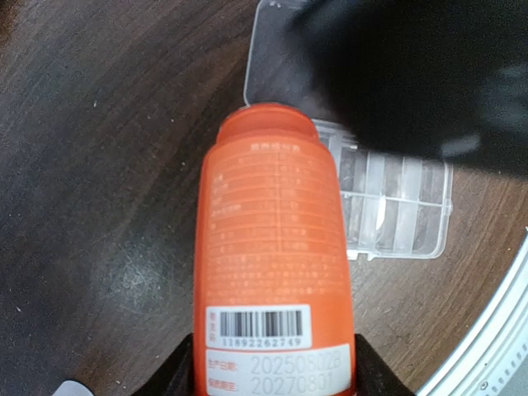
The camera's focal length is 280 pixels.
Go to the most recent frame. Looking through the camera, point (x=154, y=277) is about 148mm away.
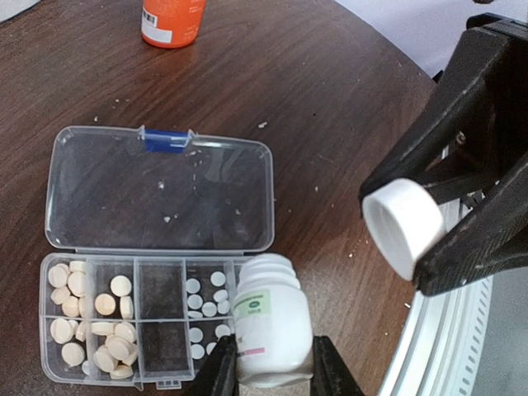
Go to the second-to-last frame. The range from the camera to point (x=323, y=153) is 90mm.
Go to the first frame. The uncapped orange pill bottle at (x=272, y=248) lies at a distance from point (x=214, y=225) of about 19mm.
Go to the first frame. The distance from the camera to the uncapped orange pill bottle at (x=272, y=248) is 70mm.
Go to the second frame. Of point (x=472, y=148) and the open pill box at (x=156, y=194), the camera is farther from the open pill box at (x=156, y=194).
